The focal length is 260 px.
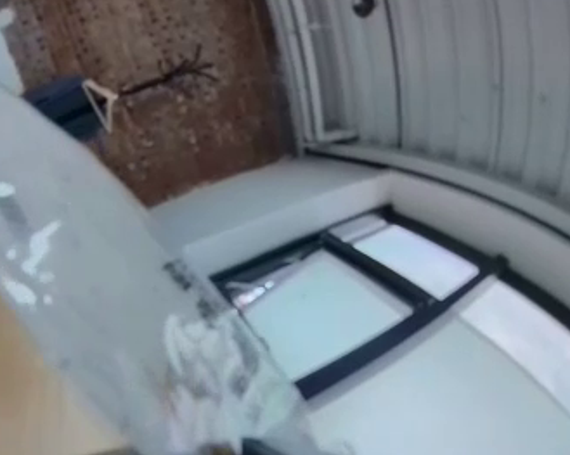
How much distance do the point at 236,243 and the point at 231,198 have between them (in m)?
0.579

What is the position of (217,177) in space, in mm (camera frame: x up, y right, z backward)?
(507, -635, -2558)

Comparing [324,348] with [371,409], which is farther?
[324,348]

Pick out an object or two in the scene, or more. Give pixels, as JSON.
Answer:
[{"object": "film", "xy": [37, 248]}]

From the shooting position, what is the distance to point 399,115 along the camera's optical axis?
7.286 ft

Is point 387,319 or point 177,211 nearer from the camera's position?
point 387,319

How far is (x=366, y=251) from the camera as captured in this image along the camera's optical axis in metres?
1.953

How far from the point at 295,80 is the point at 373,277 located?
1985mm

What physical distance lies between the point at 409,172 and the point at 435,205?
0.346m

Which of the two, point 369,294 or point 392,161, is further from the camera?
point 392,161

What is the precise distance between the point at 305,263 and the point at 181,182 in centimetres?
140.8

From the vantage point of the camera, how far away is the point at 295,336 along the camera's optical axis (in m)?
1.269

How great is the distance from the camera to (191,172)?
2.397 meters

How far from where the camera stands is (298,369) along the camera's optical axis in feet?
3.580

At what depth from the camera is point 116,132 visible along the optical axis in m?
1.927

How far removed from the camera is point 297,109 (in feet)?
8.900

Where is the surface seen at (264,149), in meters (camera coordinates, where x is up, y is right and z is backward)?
(0.798, -0.192, -2.761)

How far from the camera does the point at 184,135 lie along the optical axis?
2274mm
